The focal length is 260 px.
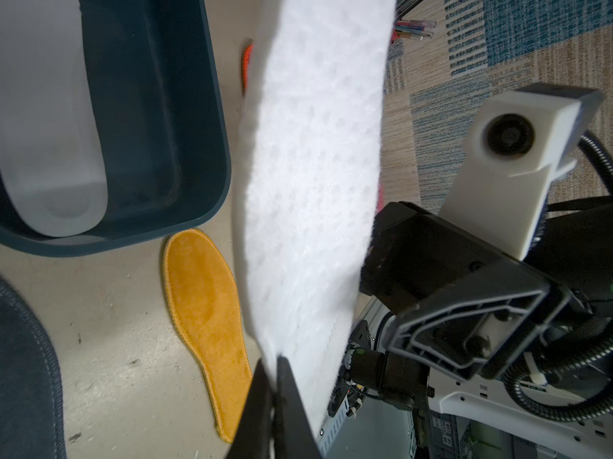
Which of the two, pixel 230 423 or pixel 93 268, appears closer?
pixel 93 268

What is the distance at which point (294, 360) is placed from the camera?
0.313 ft

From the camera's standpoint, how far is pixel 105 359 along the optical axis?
18.7 cm

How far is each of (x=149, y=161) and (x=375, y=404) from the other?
658mm

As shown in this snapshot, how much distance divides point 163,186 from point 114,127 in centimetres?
5.9

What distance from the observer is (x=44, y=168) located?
0.149 meters

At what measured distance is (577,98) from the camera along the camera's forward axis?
0.133 meters

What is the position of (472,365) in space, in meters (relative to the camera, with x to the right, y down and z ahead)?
(0.090, 0.070, 0.157)

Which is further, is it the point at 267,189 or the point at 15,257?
the point at 15,257

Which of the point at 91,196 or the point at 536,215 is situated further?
the point at 91,196

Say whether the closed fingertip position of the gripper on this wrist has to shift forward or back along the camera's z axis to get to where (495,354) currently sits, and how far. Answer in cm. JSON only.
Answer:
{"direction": "forward", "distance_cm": 6.6}

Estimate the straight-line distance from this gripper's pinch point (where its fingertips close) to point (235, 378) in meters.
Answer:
0.231

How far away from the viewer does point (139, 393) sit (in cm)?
20.7

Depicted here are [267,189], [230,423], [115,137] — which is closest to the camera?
[267,189]

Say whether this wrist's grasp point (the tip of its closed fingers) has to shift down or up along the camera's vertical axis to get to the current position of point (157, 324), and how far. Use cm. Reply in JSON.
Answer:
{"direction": "down", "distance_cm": 3.3}

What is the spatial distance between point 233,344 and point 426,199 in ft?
1.858

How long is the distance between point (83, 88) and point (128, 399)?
0.232 metres

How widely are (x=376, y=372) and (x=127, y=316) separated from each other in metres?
0.410

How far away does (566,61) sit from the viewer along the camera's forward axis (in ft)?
1.655

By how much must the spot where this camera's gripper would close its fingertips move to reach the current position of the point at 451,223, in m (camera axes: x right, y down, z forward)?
(0.105, -0.052, 0.085)

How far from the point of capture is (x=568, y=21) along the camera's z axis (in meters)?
0.492

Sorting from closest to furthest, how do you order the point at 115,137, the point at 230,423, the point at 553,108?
the point at 553,108, the point at 115,137, the point at 230,423

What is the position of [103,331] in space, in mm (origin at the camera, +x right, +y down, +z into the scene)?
(-160, 75, 186)

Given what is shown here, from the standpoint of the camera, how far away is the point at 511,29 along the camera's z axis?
0.524 meters

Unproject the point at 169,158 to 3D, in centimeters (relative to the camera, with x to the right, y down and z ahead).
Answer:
(-13.2, -6.4, 23.0)

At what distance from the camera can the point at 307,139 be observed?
66 millimetres

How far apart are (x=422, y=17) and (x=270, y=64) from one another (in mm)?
709
